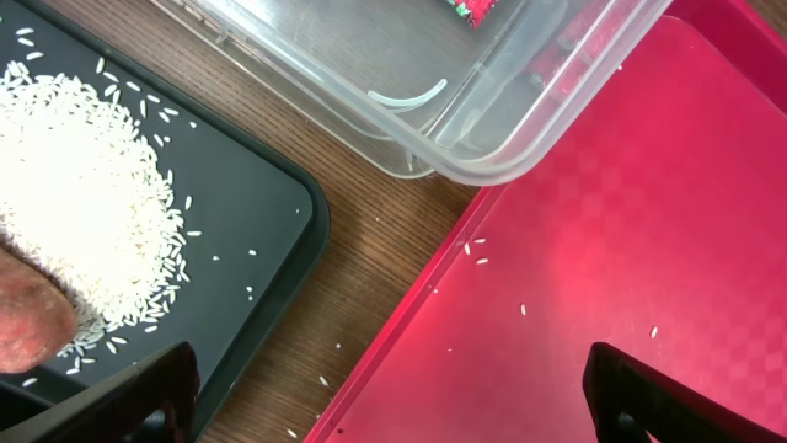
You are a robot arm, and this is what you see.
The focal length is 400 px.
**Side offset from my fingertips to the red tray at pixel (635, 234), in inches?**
right by 5.3

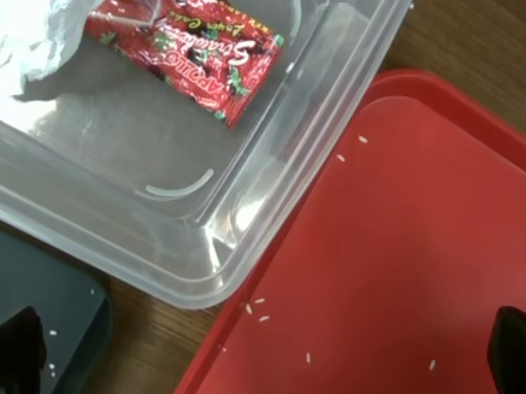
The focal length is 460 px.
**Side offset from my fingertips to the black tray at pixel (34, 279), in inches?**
left by 5.1

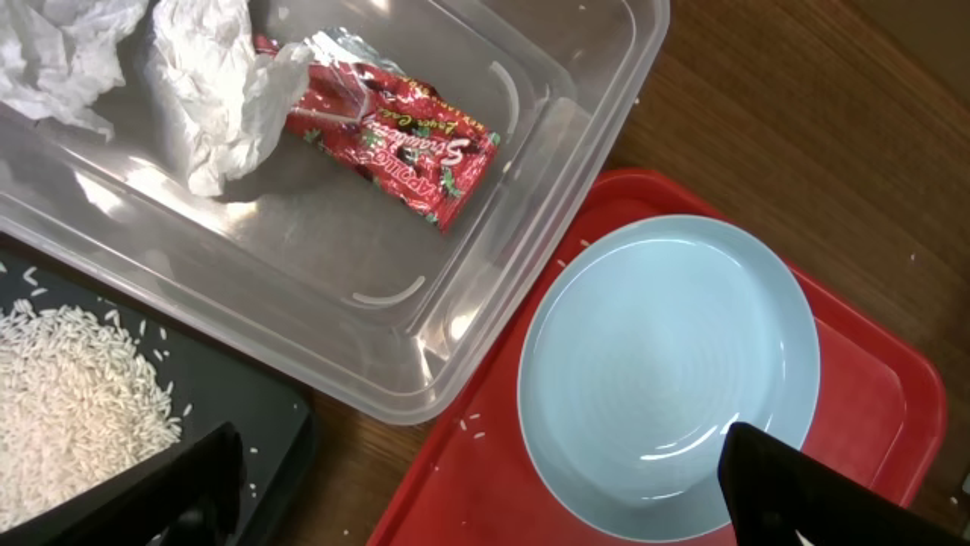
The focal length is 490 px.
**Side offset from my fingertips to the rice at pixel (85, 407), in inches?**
left by 7.7

